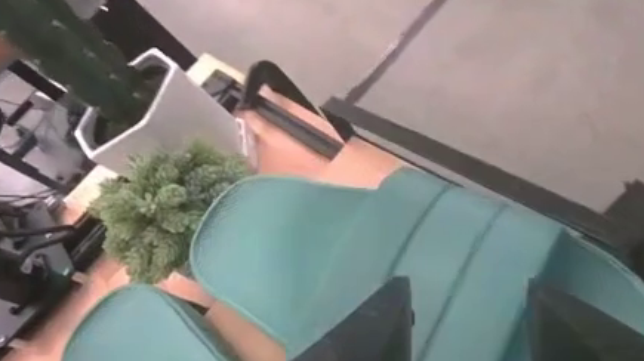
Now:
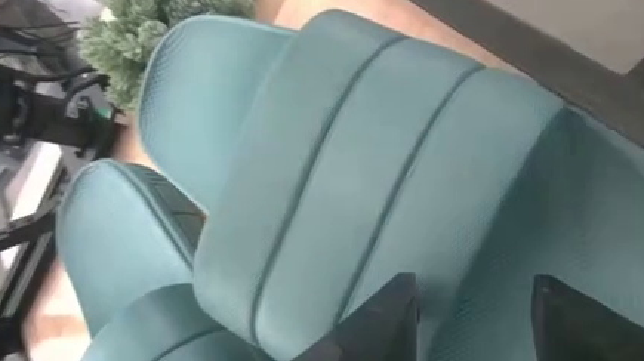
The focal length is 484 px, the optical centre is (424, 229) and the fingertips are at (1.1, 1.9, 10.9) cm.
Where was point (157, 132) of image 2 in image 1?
[212, 263]
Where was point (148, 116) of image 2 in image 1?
[203, 249]
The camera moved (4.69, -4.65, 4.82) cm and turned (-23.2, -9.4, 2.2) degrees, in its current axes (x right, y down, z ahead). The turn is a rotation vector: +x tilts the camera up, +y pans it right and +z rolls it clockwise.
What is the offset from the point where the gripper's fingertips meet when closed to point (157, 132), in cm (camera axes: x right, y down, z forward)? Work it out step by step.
Match in image 1: (212, 263)
Lens distortion: small
Without the rotation = (212, 263) rotated by (23.2, 9.4, -2.2) degrees = (291, 71)
Parallax in x = 291 − 157 = 134 px
Pixels from centre = 291 − 424 = -133 px
Depth = (focal length × move right − pixels from centre × move ahead) / parallax = (484 × 4.69 − (-133) × 4.82) / 134 = (2269.96 − (-641.06)) / 134 = 2911.02 / 134 = 21.7 cm
Right of the camera = (x − centre x) × depth / focal length = (157 − 424) × 21.7 / 484 = -12.0 cm
Down from the camera = (y − centre y) × depth / focal length = (132 − 229) × 21.7 / 484 = -4.3 cm
Offset = (right, down, depth) − fingertips = (-12.0, -4.3, 21.7) − (1.1, 1.9, 10.9) = (-13.1, -6.2, 10.8) cm
Between the fingers? no
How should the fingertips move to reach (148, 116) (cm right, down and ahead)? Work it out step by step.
Match in image 1: (203, 249)
Lens distortion: small
Without the rotation = (203, 249) rotated by (23.2, 9.4, -2.2) degrees = (280, 57)
Parallax in x = 280 − 148 = 132 px
Pixels from centre = 280 − 424 = -144 px
Depth = (focal length × move right − pixels from centre × move ahead) / parallax = (484 × 4.69 − (-144) × 4.82) / 132 = (2269.96 − (-694.08)) / 132 = 2964.04 / 132 = 22.5 cm
Right of the camera = (x − centre x) × depth / focal length = (148 − 424) × 22.5 / 484 = -12.8 cm
Down from the camera = (y − centre y) × depth / focal length = (116 − 229) × 22.5 / 484 = -5.3 cm
Offset = (right, down, depth) − fingertips = (-12.8, -5.3, 22.5) − (1.1, 1.9, 10.9) = (-13.9, -7.2, 11.6) cm
Between the fingers? no
